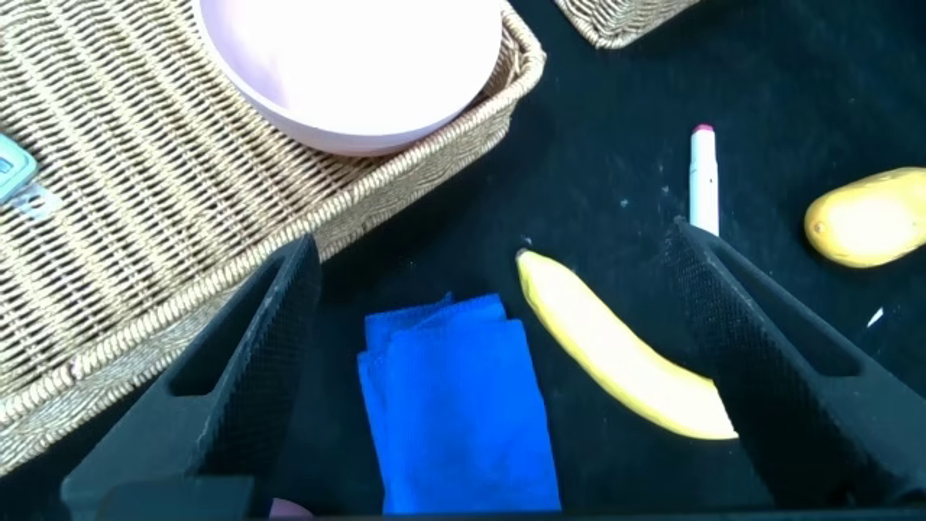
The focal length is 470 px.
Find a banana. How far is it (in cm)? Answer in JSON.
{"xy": [670, 395], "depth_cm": 26.3}
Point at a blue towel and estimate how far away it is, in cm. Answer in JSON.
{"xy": [452, 392], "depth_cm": 23.2}
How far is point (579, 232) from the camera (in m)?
0.310
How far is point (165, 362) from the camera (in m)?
0.243
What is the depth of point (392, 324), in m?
0.246
